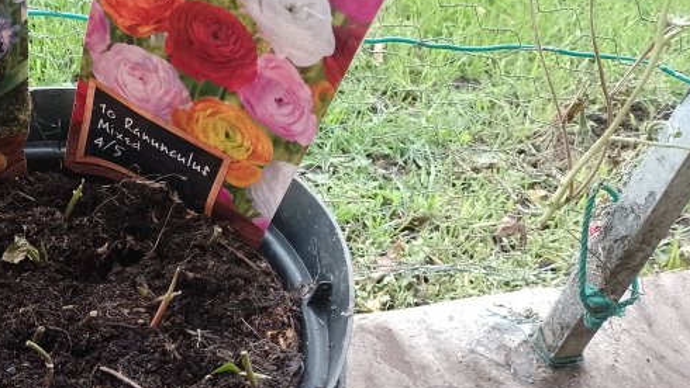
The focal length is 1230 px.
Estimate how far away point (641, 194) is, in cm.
67.7
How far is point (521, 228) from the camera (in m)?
0.911
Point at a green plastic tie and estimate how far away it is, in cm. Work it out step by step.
Pixel: (590, 291)
Edges: (592, 190), (599, 328)
Size in the image = sqrt((599 - 592)^2 + (328 - 190)^2) = 138 px
Real size ≈ 8.0 cm
Depth = focal length * real size / size in the image = 1230 * 8.0 / 138 = 71.3 cm
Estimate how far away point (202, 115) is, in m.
0.623
